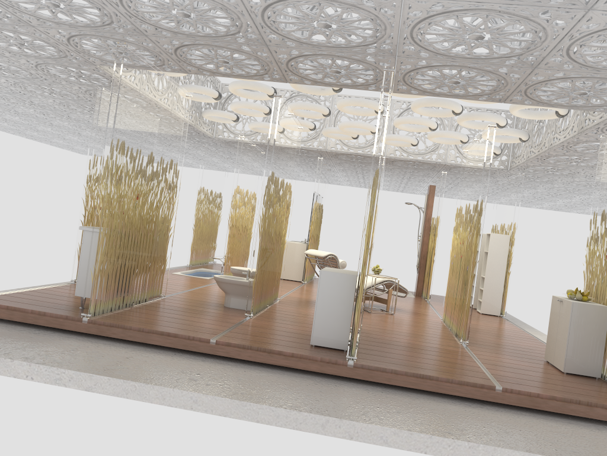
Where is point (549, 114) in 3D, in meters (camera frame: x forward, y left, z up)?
(7.04, -3.29, 1.52)

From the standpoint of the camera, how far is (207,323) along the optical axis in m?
5.42

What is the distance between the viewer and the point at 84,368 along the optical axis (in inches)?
156

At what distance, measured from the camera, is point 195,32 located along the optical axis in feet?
16.2

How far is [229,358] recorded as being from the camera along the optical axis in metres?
4.80

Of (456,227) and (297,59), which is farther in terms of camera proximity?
(456,227)

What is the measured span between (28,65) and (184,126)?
244 centimetres

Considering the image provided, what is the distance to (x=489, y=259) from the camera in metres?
9.49

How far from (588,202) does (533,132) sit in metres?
6.10

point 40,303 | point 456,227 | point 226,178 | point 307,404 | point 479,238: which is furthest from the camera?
point 226,178

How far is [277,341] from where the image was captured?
16.5ft

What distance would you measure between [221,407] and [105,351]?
4.54ft

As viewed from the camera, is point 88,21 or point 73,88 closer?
point 88,21

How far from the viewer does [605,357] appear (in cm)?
519

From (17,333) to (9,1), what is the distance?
3014 mm

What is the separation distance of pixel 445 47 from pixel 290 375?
312 centimetres

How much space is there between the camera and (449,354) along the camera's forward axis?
5498 millimetres

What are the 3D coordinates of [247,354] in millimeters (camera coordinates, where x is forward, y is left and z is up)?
(4653, 496, -1120)

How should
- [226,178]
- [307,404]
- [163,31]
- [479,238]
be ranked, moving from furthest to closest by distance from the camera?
[226,178]
[479,238]
[163,31]
[307,404]

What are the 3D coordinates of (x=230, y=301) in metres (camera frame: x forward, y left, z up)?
(6.63, 0.92, -0.92)

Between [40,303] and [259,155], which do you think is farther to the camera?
[259,155]

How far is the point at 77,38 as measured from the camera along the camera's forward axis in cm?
561

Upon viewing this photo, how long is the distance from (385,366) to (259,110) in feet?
18.3
